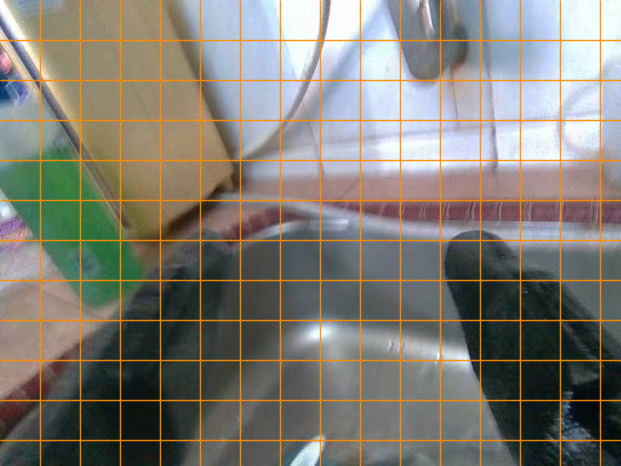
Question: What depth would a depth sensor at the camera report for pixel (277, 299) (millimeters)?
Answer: Depth: 415 mm.

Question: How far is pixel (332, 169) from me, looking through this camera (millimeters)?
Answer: 450 mm or so.

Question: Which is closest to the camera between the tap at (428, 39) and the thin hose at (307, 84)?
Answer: The tap is the nearer one.

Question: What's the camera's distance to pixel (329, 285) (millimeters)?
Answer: Looks like 406 mm.

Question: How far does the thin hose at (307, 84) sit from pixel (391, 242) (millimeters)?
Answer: Roughly 180 mm in a straight line.

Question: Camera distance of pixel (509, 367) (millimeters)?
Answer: Looks like 74 mm.

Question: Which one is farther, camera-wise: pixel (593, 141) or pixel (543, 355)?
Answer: Pixel (593, 141) is the farther one.

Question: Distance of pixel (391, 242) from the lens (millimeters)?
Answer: About 335 mm from the camera.

